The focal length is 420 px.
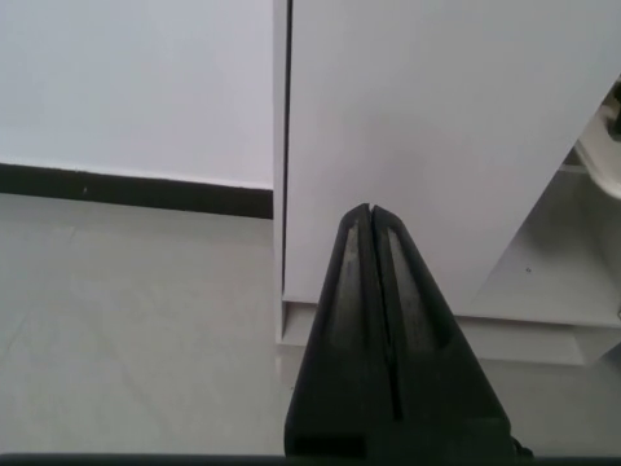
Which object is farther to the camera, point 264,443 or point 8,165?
point 8,165

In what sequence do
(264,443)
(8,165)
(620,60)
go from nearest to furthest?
(620,60)
(264,443)
(8,165)

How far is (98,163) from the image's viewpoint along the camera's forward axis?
1.693ft

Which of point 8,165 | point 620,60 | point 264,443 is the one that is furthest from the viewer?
point 8,165

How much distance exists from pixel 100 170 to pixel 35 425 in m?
0.282

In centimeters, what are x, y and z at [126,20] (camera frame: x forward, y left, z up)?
(39.8, 16.9, 19.6)

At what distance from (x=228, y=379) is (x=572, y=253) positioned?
15.10 inches

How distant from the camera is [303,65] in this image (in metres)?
0.215

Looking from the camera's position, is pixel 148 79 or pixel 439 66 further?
pixel 148 79

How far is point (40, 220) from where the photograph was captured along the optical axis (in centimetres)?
53.1

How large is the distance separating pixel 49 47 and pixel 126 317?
0.279m

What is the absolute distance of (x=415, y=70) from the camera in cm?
21.4

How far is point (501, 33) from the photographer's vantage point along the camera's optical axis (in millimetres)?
198

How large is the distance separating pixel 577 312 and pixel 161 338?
423mm

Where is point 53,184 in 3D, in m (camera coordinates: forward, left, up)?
(0.535, 0.314, 0.059)

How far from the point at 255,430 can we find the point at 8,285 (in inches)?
12.50

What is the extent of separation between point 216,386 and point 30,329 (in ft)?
0.673

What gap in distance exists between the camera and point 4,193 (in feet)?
1.802

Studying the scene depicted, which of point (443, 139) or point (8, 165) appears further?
point (8, 165)

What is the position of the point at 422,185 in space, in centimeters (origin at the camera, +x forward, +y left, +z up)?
(27.0, -7.3, 3.1)

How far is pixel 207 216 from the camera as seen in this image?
1.809ft

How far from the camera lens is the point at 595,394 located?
1.464 feet

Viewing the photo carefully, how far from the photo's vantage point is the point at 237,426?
406 mm
